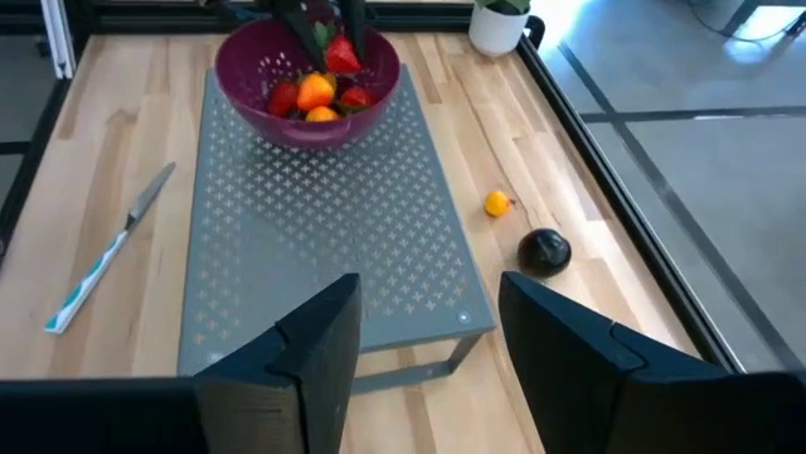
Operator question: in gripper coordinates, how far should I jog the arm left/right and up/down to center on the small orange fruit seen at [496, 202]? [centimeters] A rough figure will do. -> right: 11 centimeters, down: 10 centimeters
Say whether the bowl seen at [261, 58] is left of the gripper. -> yes
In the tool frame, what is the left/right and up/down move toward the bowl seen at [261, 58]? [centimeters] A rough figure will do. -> left: 14 centimeters, up: 7 centimeters
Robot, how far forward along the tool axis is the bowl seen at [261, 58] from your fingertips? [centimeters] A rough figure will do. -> 30 centimeters
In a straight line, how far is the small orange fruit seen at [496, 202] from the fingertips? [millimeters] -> 426 millimeters
